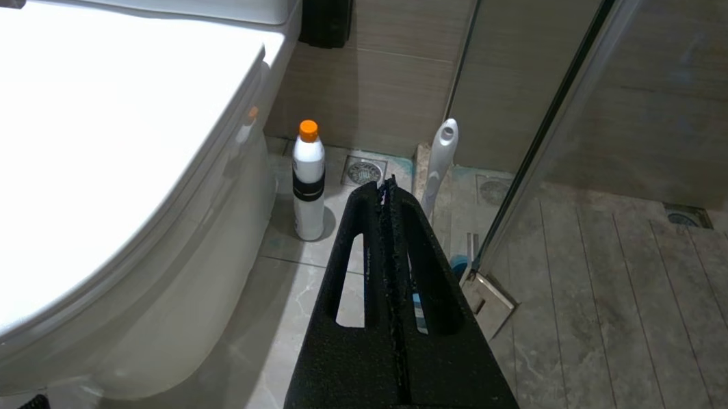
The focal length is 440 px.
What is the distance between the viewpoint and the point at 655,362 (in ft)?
2.46

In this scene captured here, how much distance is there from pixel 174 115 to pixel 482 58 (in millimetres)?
520

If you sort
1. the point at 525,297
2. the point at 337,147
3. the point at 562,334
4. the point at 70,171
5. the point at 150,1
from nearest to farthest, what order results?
the point at 70,171 < the point at 525,297 < the point at 150,1 < the point at 562,334 < the point at 337,147

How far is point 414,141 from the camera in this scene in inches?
40.28

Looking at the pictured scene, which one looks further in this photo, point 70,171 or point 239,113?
point 239,113

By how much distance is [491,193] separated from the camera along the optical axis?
0.48 metres

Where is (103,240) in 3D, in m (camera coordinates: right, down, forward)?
(-0.218, 0.030, 0.350)

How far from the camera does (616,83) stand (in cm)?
33.9

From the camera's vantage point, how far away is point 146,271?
15.69 inches

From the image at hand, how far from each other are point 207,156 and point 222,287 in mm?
328

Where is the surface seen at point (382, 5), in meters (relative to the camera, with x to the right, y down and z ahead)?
(0.030, -0.364, 0.818)

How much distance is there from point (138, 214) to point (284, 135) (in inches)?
27.89

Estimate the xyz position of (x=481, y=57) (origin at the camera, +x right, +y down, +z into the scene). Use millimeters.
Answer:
(193, -245, 755)

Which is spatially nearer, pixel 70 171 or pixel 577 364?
pixel 70 171

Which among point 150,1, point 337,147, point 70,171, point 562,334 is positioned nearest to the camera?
point 70,171

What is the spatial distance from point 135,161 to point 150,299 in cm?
13.9

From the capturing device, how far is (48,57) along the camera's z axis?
1.669 ft

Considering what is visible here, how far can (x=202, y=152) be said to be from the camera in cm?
43.4

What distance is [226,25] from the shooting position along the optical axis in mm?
643

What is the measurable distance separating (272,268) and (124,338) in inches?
13.51

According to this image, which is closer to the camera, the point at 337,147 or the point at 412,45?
the point at 412,45

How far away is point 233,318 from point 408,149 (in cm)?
55.1

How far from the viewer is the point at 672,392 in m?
0.72
